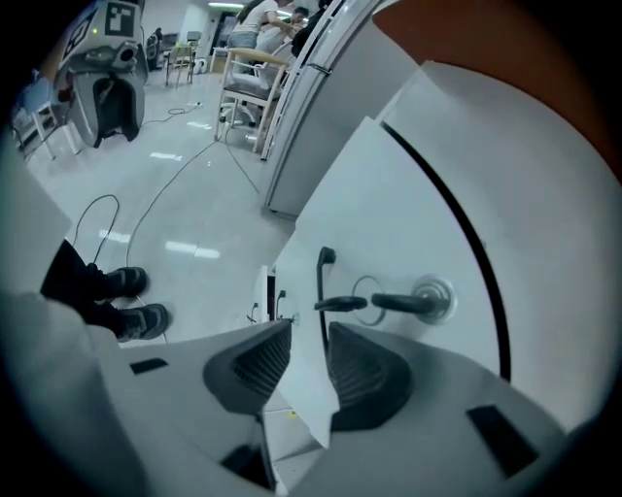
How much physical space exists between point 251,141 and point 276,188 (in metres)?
0.848

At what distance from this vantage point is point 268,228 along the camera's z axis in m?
0.778

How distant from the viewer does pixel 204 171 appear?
734 millimetres

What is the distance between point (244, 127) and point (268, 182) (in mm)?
1104

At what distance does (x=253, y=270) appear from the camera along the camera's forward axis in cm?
64.6

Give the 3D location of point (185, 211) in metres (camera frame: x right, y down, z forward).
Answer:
(-0.650, -0.196, 0.592)

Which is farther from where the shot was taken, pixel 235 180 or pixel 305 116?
pixel 235 180

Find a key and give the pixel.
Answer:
(408, 302)

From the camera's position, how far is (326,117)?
398 millimetres

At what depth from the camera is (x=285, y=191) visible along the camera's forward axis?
2.290 feet

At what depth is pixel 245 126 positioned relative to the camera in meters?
1.128

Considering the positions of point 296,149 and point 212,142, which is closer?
point 296,149

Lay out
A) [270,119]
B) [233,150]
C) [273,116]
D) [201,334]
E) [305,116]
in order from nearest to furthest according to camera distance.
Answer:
[305,116] < [201,334] < [273,116] < [270,119] < [233,150]

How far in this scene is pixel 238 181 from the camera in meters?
0.820

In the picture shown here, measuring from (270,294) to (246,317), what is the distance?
281 mm

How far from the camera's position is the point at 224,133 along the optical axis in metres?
0.954

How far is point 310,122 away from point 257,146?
2.662 ft

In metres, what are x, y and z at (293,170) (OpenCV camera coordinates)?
(-0.087, -0.346, 0.588)
